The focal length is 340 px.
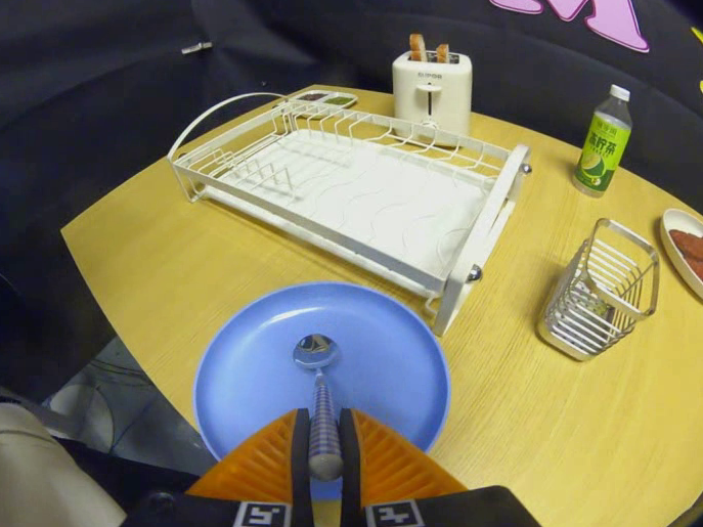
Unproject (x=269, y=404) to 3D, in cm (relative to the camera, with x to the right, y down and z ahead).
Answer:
(-5.8, 11.7, 21.8)

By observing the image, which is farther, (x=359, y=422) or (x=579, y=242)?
(x=579, y=242)

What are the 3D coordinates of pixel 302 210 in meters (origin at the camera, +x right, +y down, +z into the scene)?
(-0.055, -0.070, 0.373)

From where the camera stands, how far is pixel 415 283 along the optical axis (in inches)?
10.64

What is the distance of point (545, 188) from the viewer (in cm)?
40.6

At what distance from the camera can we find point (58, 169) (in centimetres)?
57.8

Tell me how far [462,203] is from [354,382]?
0.255 metres

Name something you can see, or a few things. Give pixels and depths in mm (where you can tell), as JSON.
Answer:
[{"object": "shiny metal spoon", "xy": [316, 351], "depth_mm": 235}, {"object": "round wooden table", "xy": [587, 412], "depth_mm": 190}, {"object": "white wire dish rack", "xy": [361, 193]}]

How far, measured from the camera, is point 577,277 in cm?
20.0

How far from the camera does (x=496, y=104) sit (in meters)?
0.608

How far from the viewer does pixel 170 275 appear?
0.322m

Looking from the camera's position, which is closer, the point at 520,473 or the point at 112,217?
the point at 520,473

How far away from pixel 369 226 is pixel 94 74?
2.812 feet

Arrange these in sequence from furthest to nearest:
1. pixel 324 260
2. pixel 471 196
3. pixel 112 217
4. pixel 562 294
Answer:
pixel 112 217 > pixel 471 196 > pixel 324 260 > pixel 562 294

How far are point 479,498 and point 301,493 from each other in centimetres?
4.9

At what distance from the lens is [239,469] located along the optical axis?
83mm

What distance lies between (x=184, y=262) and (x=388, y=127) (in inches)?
16.41

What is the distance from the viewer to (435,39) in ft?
1.808
